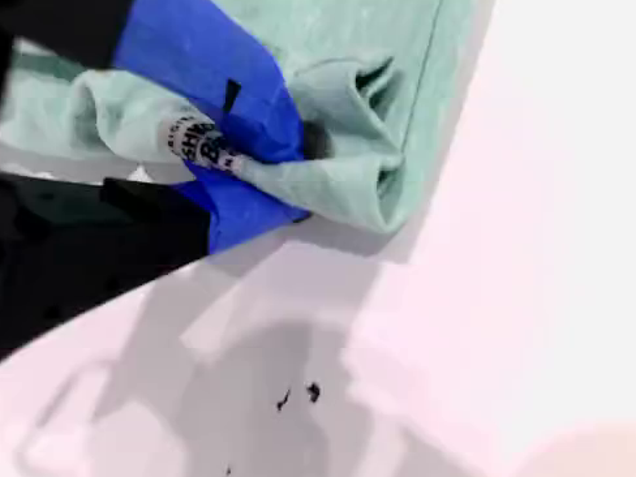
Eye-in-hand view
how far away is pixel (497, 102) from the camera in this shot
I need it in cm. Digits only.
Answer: 11.0
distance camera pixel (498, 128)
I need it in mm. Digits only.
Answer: 109
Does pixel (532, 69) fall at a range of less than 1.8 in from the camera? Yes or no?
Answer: No.
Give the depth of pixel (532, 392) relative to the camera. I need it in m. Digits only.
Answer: 0.095
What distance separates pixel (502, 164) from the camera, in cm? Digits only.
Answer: 10.7
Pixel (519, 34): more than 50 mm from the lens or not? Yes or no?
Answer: Yes.
